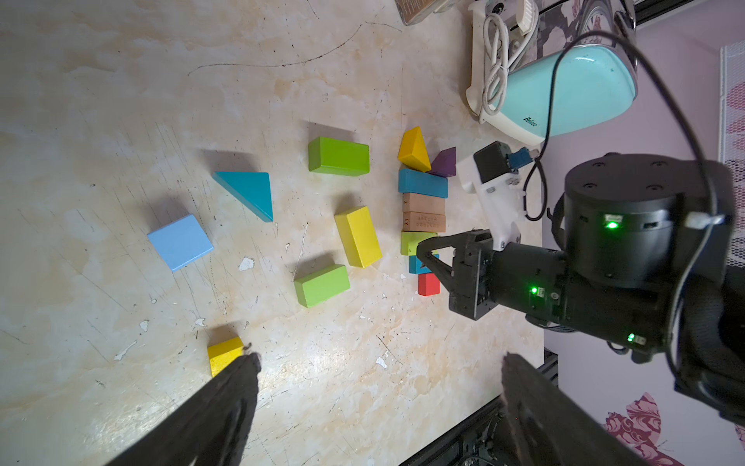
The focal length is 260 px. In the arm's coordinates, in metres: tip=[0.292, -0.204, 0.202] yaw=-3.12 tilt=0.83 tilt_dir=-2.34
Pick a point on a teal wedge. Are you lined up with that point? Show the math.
Teal wedge: at (250, 193)
Spot straight below the gripper: (252, 294)
Error right in the picture ≈ -0.011 m
Error up in the picture ≈ 0.083 m
Picture right, in the arm's axes = (cos(yaw), sin(yaw)) = (cos(-3.12), sin(-3.12)) = (-1.000, -0.022)
Picture up, in the arm's axes = (-sin(yaw), cos(yaw)) = (0.022, -1.000)
Move = error right × picture right + error up × picture up = -0.011 × (-1.000, -0.022) + 0.083 × (0.022, -1.000) = (0.013, -0.083) m
Goal = tip + move = (0.292, -0.204) + (0.013, -0.083) = (0.305, -0.287) m
Length of the move = √(0.013² + (-0.083)²) = 0.084 m
Lined up (within 0.02 m)? 0.084 ≥ 0.02, so no
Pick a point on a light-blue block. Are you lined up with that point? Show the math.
Light-blue block: at (179, 242)
Spot straight below the gripper: (252, 294)
Error right in the picture ≈ -0.058 m
Error up in the picture ≈ 0.045 m
Picture right, in the arm's axes = (cos(yaw), sin(yaw)) = (cos(-3.12), sin(-3.12)) = (-1.000, -0.022)
Picture up, in the arm's axes = (-sin(yaw), cos(yaw)) = (0.022, -1.000)
Move = error right × picture right + error up × picture up = -0.058 × (-1.000, -0.022) + 0.045 × (0.022, -1.000) = (0.059, -0.044) m
Goal = tip + move = (0.292, -0.204) + (0.059, -0.044) = (0.351, -0.248) m
Length of the move = √(0.059² + (-0.044)²) = 0.074 m
Lined up (within 0.02 m)? 0.074 ≥ 0.02, so no
